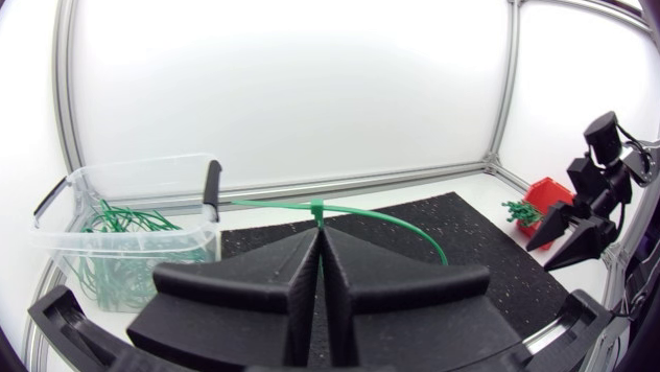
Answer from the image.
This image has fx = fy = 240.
- Could you estimate how far the black clip @ (213, 191) is from the camera? Tell me briefly.
- Close to 22.8 centimetres.
- I want to know how far the spot at (458, 216) is from the camera. Tell me briefly.
- 51.8 centimetres, roughly.
- Depth reading at the spot at (230, 102)? Tell me briefly.
- 42.5 centimetres from the camera.
- whats closer to the camera the spot at (283, 168) or the spot at (183, 128)
Tell me briefly.
- The spot at (183, 128).
- is the spot at (140, 122) more distant from the lens than the spot at (460, 226)
- no
- distance from camera to the spot at (193, 214)? Answer in a sentence.
- It's 45.0 centimetres away.
